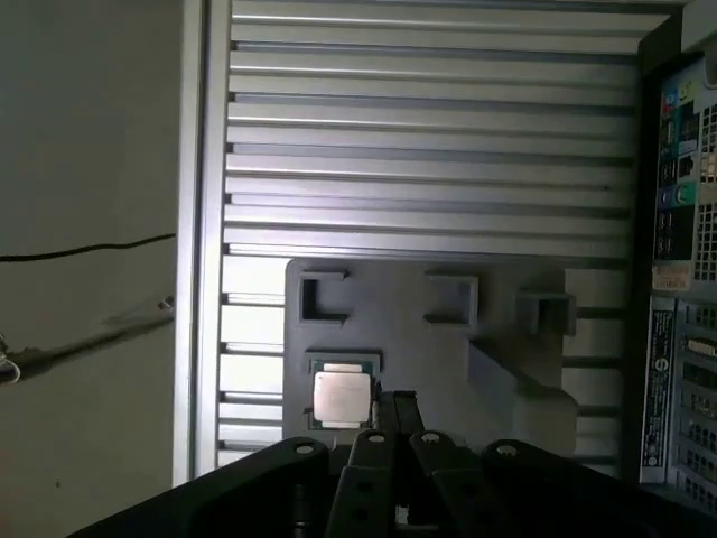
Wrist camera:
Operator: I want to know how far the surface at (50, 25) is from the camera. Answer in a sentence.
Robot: Along the camera's viewing axis, the surface at (50, 25) is 1169 mm out.
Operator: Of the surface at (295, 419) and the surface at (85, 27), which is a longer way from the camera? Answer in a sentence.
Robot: Depth comparison of the surface at (295, 419) and the surface at (85, 27): the farther is the surface at (85, 27).
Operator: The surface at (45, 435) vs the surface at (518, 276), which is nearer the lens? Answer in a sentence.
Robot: Of the surface at (45, 435) and the surface at (518, 276), the lower depth value goes to the surface at (518, 276).
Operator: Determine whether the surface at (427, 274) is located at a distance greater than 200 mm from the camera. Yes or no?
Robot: Yes.
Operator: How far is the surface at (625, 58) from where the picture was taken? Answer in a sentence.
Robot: The picture puts the surface at (625, 58) at a depth of 339 mm.
